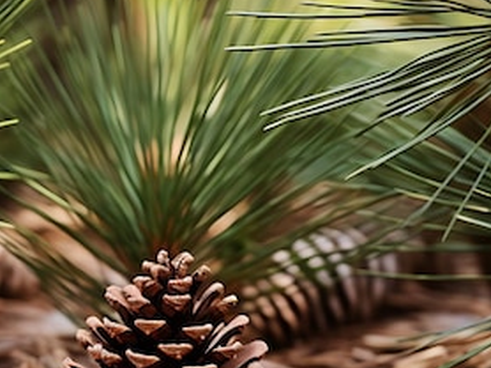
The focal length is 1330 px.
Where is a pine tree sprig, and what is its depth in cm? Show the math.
Pixel: (165, 144)
Opposite edges: (2, 158), (345, 140)
Size in pixels = √((345 − 2)² + (158 − 140)²) = 343 px
True size ≈ 12.2 cm
Depth = focal length × true size ÷ size in pixels = 1330 × 12.2 ÷ 343 = 47.3 cm
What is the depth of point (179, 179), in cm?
44.8
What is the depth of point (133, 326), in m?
0.402
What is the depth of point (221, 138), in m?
0.453
